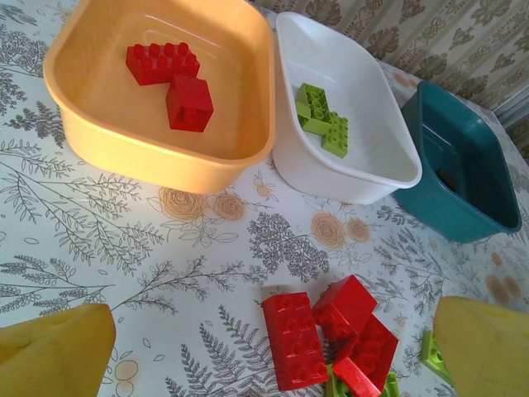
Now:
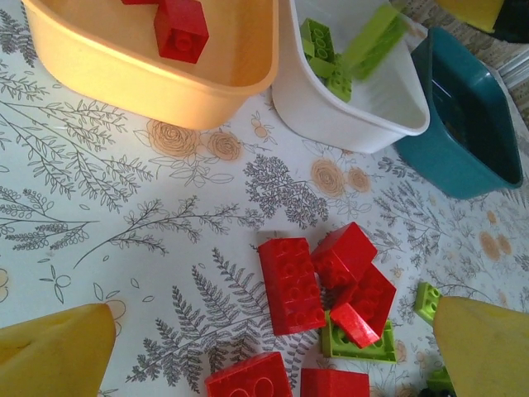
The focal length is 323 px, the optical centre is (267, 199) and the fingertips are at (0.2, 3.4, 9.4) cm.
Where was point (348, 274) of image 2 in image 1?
[348, 327]
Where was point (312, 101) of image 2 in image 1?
[308, 161]
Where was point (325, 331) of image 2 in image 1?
[328, 385]
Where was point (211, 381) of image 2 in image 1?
out of view
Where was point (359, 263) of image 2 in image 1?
[359, 315]
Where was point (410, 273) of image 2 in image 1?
[414, 321]
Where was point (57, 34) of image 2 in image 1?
[82, 126]
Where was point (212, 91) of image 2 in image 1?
[215, 165]
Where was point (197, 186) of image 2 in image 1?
[204, 246]
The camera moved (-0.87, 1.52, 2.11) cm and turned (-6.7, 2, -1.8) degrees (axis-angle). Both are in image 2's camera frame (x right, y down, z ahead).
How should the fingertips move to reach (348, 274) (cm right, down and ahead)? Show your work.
In image 1: (348, 327)
Lens distortion: small
Without the rotation = (348, 327) rotated by (6.7, -2, 1.8) degrees = (330, 286)
Disparity in x = 330 - 348 = -18 px
Pixels from centre = 330 - 267 = 63 px
Depth = (focal length · move right - pixels from centre · move ahead) / disparity = (323 · (-0.87) - 63 · 2.11) / (-18) = (-281.01 - 132.93) / (-18) = -413.94 / (-18) = 23.0 cm
Right of the camera = (x - centre x) · depth / focal length = (348 - 267) · 23.0 / 323 = 5.8 cm
Down from the camera = (y - centre y) · depth / focal length = (274 - 199) · 23.0 / 323 = 5.3 cm
From the fingertips = (right, down, depth) - fingertips = (5.8, 5.3, 23.0) - (0.2, 3.4, 9.4) = (5.6, 1.9, 13.6) cm
If I closed now, would that point be between the fingertips? no
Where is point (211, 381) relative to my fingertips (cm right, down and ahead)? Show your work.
In image 1: out of view, so can't triangulate
Depth by eye ≈ 16.7 cm
Right of the camera = (x - centre x) · depth / focal length = (211 - 267) · 16.7 / 323 = -2.9 cm
Down from the camera = (y - centre y) · depth / focal length = (381 - 199) · 16.7 / 323 = 9.4 cm
From the fingertips = (right, down, depth) - fingertips = (-2.9, 9.4, 16.7) - (0.2, 3.4, 9.4) = (-3.1, 6.0, 7.3) cm
If I closed now, would that point be between the fingertips? no
